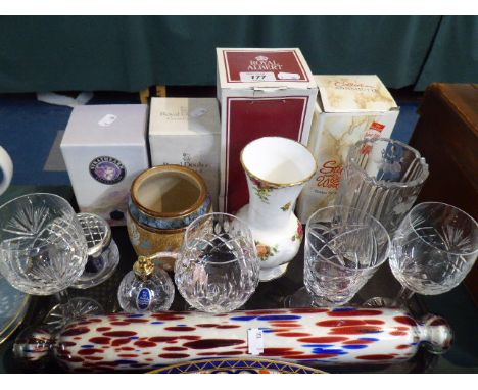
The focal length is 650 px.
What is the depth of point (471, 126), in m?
0.643
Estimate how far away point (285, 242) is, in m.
0.610
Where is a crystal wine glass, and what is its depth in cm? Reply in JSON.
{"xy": [217, 263], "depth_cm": 54.0}
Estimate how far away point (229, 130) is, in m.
0.622
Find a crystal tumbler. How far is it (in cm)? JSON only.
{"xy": [341, 253], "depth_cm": 63.8}
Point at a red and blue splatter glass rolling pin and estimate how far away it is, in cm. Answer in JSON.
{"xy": [232, 338], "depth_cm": 55.6}
